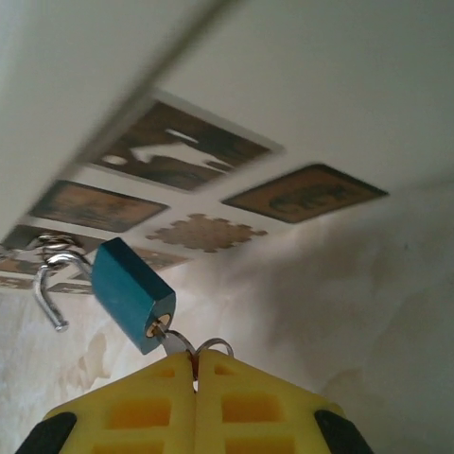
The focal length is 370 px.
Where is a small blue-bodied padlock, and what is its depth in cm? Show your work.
Position in the image: (130, 290)
Edges: (97, 251), (156, 320)
Size in pixels = √((156 − 97)² + (320 − 251)²) = 91 px
Physical size ≈ 2.5 cm
Distance = focal length × physical size ÷ size in pixels = 370 × 2.5 ÷ 91 = 10.2 cm
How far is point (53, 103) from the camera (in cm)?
5.3
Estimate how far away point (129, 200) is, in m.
0.090
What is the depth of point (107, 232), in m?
0.113
